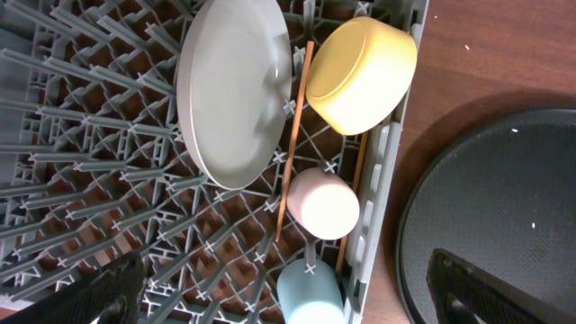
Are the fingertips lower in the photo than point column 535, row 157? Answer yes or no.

yes

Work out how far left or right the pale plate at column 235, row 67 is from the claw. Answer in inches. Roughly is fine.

left: 2 inches

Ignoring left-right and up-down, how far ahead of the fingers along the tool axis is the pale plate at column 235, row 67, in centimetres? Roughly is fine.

~23 centimetres

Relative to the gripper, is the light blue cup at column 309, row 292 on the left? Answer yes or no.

no

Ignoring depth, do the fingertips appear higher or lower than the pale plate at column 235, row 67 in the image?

lower

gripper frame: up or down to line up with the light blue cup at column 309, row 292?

down

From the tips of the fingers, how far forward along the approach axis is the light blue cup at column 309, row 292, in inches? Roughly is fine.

~5 inches

